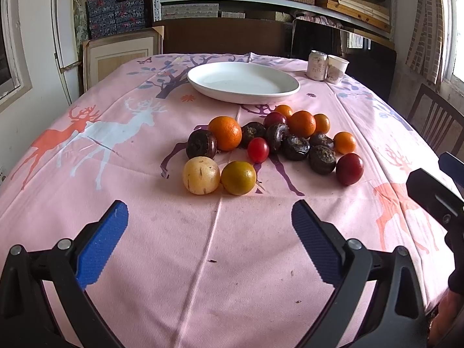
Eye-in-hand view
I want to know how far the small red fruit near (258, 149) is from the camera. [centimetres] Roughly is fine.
24 centimetres
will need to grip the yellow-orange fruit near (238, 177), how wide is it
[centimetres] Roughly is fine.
4 centimetres
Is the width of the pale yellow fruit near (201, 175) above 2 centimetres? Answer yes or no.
yes
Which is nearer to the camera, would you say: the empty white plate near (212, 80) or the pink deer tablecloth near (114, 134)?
the pink deer tablecloth
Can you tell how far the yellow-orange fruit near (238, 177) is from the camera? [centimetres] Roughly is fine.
20 centimetres
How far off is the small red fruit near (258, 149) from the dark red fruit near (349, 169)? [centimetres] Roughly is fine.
12 centimetres
